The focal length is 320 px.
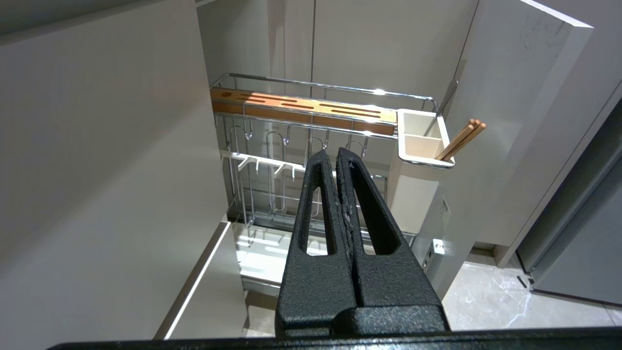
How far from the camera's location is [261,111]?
2.043 feet

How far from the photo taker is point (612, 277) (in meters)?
0.901

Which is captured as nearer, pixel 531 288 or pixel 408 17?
pixel 408 17

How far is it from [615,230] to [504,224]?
24.6cm

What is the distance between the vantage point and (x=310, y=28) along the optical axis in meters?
0.710

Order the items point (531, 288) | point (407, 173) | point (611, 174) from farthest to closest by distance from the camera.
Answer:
point (531, 288), point (611, 174), point (407, 173)

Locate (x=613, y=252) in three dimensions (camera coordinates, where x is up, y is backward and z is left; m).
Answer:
(-0.201, -0.837, -0.817)

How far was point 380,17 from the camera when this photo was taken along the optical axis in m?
0.660

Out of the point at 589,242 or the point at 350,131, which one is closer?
the point at 350,131

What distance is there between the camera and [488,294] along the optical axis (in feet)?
3.155

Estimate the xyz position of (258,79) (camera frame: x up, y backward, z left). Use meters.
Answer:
(0.222, -0.716, 0.117)

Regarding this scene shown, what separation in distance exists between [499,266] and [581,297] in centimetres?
24.5

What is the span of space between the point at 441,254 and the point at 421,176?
0.201 m

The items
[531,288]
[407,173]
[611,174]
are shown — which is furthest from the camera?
[531,288]

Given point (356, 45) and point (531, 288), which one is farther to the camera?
point (531, 288)

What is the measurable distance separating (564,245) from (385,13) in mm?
784

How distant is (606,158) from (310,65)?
718mm

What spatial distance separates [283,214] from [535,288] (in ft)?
2.725

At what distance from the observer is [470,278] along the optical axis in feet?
3.268

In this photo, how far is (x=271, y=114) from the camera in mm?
621

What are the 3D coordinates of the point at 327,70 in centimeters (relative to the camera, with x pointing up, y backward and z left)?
(26.1, -76.4, -4.2)

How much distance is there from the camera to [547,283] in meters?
0.974

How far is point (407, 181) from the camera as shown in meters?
0.514
